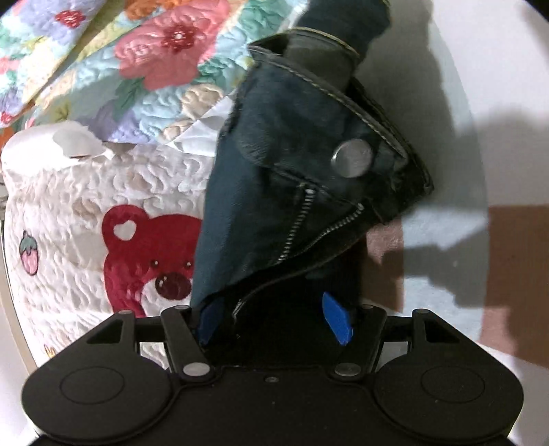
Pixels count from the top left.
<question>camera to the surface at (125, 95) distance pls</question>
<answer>23.8 cm</answer>
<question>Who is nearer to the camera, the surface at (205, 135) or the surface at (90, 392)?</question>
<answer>the surface at (90, 392)</answer>
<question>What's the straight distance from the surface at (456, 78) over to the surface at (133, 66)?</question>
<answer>32.9 cm</answer>
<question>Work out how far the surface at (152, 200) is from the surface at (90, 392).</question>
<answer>32.6 cm</answer>
